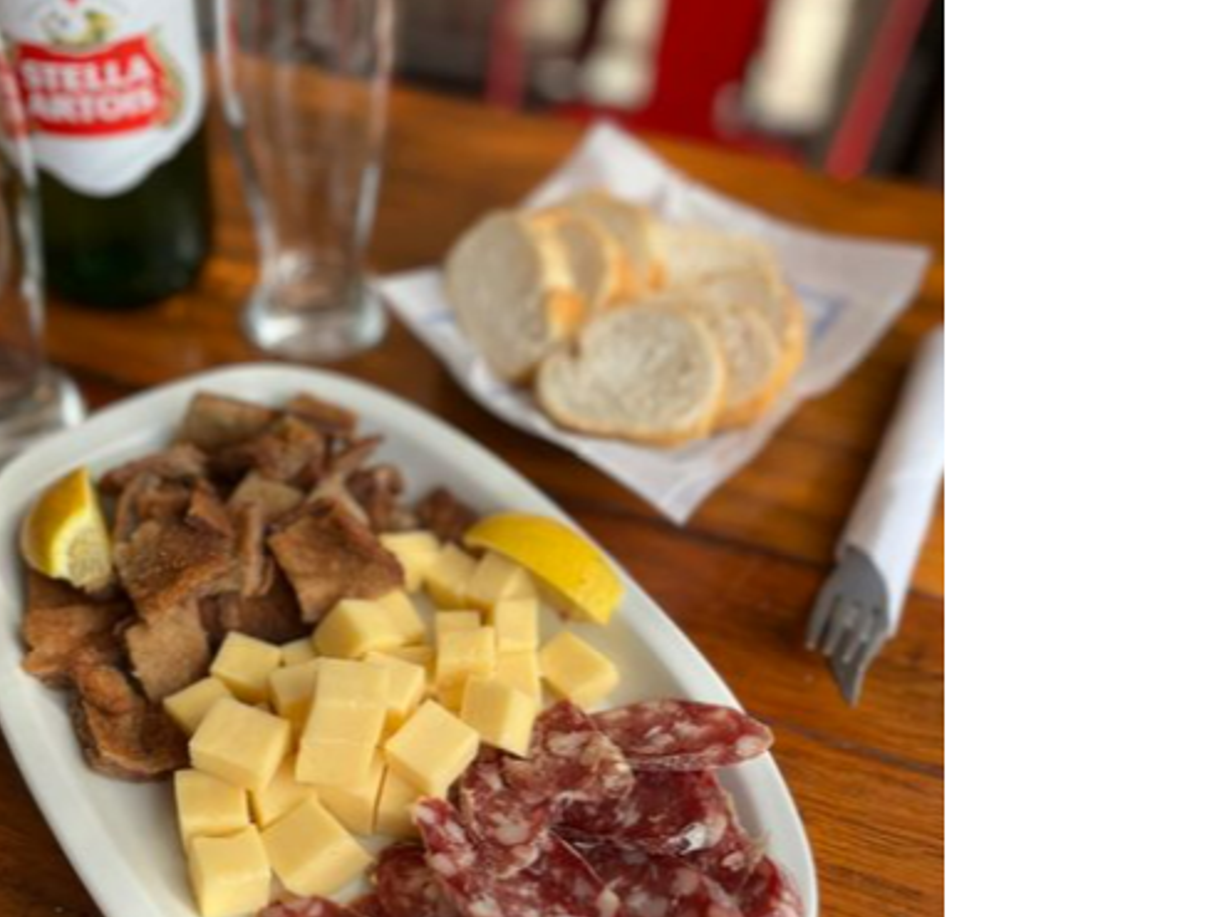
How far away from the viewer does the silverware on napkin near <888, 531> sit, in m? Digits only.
0.530
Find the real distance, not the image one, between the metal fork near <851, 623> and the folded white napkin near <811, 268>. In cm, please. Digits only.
19.0
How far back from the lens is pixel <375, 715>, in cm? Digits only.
44.9
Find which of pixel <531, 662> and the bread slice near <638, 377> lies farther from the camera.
bread slice near <638, 377>
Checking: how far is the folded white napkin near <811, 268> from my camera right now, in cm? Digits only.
65.5
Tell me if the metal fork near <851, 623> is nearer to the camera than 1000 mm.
yes
